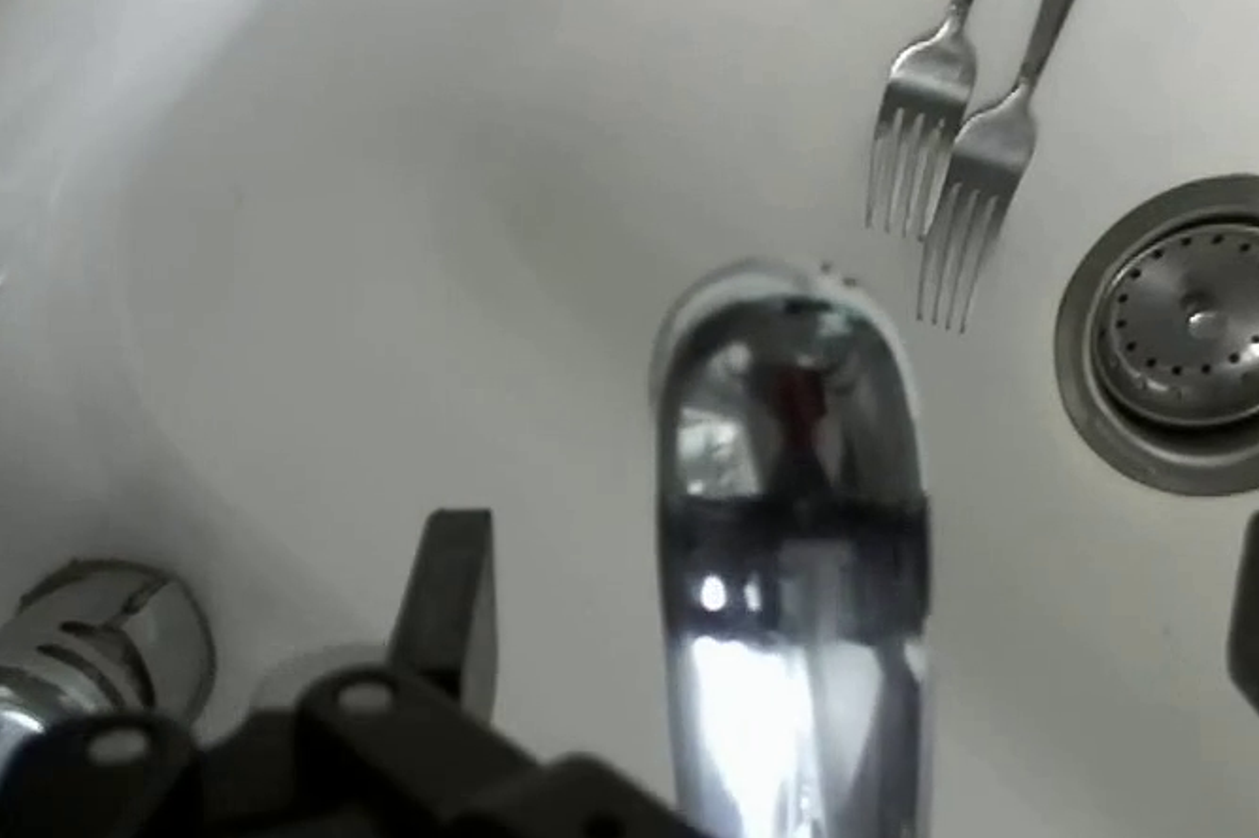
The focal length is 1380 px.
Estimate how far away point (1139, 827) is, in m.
0.519
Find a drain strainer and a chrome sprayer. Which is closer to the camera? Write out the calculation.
Drain strainer: at (1220, 333), depth ≈ 48.5 cm
Chrome sprayer: at (59, 682), depth ≈ 26.0 cm
Comparison: 26.0 < 48.5
Closer to the camera: chrome sprayer
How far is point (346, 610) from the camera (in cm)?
31.5
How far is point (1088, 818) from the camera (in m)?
0.519
